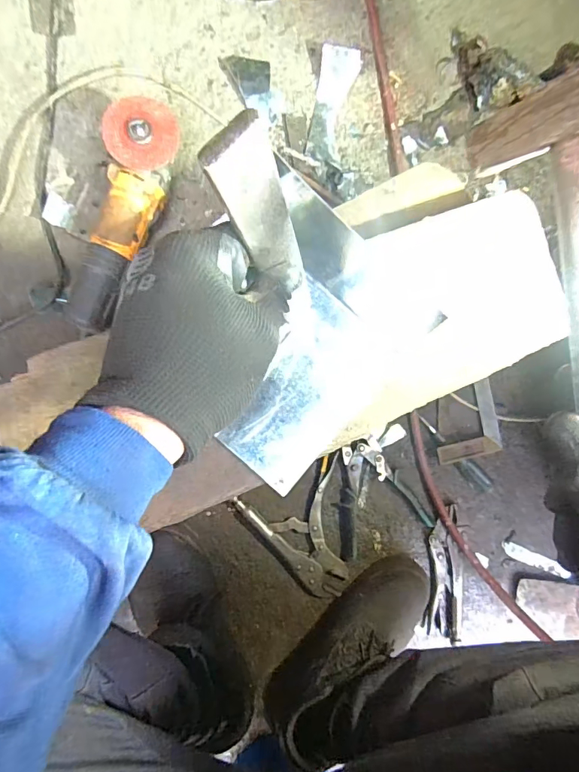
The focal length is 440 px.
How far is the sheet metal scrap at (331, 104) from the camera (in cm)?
62.1
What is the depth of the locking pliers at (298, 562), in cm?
64.1
